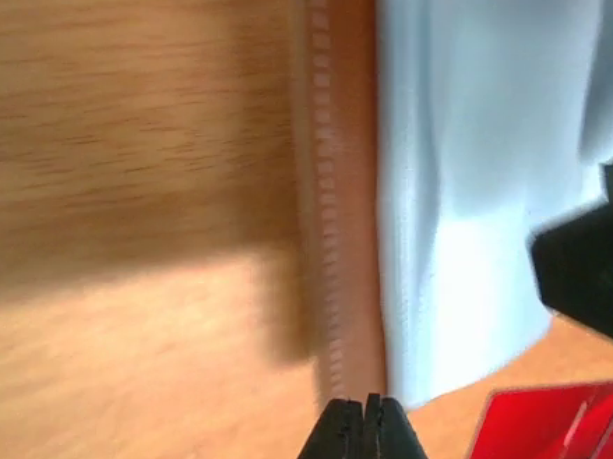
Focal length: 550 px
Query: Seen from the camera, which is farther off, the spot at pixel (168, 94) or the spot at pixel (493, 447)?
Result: The spot at pixel (493, 447), by depth.
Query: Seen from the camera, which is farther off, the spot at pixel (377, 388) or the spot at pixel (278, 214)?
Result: The spot at pixel (377, 388), by depth.
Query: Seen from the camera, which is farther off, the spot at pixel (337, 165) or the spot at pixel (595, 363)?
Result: The spot at pixel (595, 363), by depth.
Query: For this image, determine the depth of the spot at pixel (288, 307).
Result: I'd estimate 13.1 centimeters.
